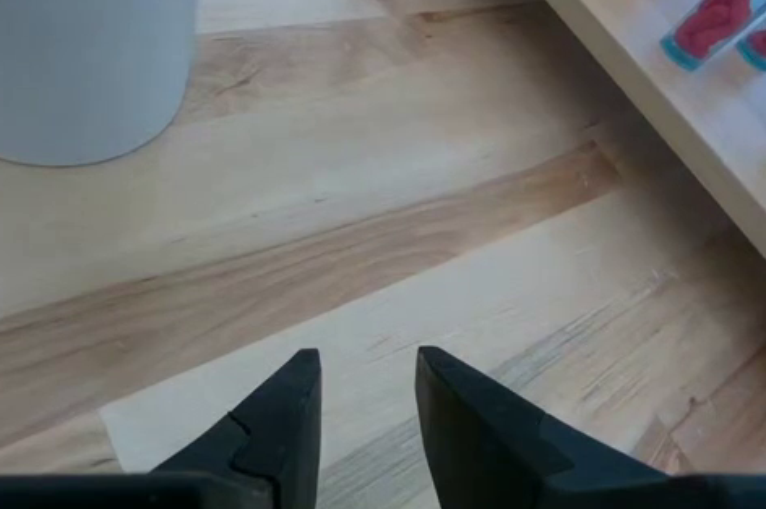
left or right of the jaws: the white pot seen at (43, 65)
left

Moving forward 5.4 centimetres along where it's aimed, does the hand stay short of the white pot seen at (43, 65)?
No.

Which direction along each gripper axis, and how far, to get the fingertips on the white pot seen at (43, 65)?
Left: 7.9 centimetres, up: 6.1 centimetres, forward: 4.4 centimetres.

